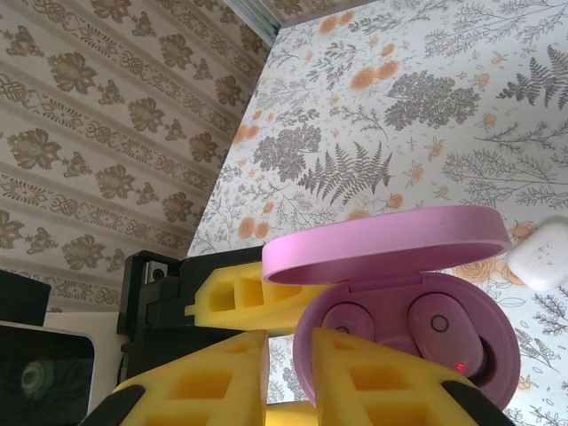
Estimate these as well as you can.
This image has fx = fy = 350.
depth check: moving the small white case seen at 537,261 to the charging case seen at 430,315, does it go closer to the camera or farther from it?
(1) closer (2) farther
(1) closer
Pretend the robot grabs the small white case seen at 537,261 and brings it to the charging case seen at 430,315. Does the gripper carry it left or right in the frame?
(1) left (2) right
(1) left
